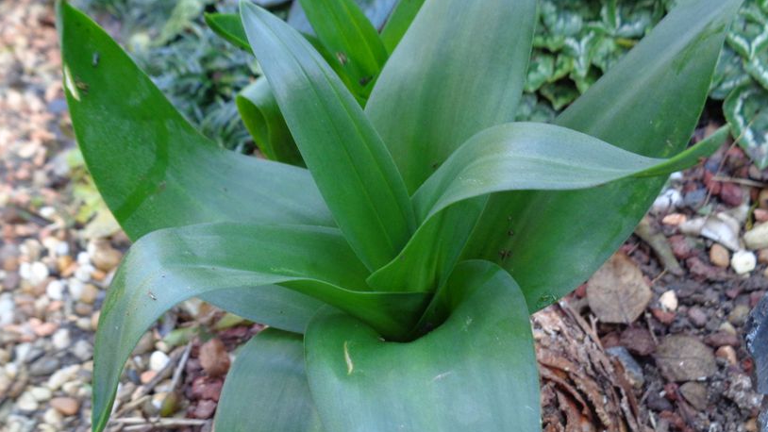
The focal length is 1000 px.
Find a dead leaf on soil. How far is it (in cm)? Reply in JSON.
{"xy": [618, 291], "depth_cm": 49.4}
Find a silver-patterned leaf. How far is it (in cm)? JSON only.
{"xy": [759, 123], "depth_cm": 52.7}
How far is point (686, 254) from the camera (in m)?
0.508
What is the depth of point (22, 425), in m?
0.515
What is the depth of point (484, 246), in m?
0.359
